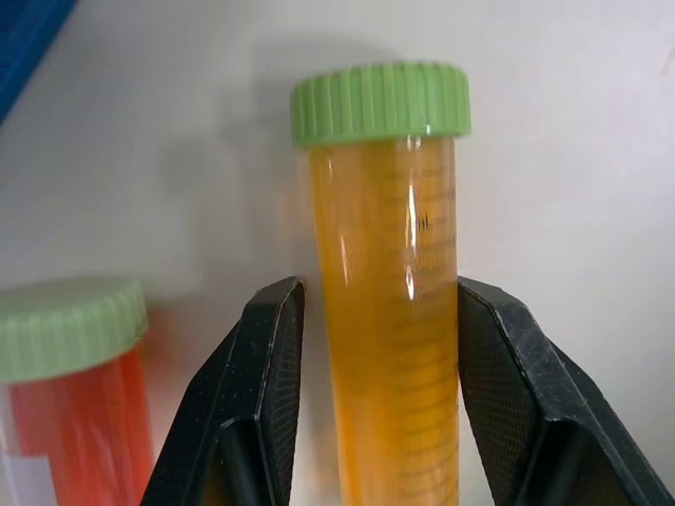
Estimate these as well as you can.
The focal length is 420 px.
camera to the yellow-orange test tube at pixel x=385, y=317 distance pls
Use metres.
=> 0.085 metres
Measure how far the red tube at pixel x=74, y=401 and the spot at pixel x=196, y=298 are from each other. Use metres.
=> 0.034 metres
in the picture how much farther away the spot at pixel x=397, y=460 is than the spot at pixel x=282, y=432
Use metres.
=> 0.021 metres
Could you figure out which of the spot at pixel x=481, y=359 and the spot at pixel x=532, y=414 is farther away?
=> the spot at pixel x=481, y=359
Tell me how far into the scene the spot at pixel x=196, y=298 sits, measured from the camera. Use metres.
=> 0.106 metres
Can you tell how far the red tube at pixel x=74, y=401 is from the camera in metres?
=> 0.090 metres
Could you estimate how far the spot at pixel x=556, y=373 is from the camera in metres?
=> 0.064 metres
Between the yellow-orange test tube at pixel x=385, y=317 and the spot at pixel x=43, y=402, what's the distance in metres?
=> 0.075 metres
